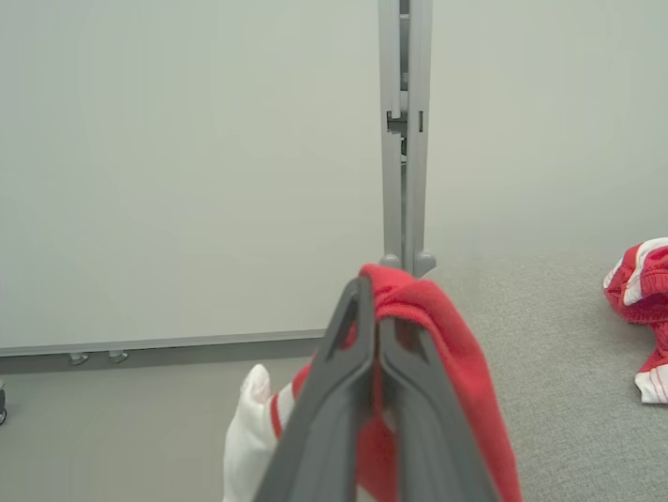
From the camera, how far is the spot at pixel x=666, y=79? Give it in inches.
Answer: 29.3 in
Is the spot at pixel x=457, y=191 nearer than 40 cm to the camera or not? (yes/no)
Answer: No
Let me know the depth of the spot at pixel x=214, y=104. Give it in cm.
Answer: 76.9 cm
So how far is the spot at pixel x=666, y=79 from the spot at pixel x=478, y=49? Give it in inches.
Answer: 13.1 in
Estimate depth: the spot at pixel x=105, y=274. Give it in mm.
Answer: 887 mm
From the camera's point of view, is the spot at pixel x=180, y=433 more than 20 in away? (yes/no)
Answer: Yes
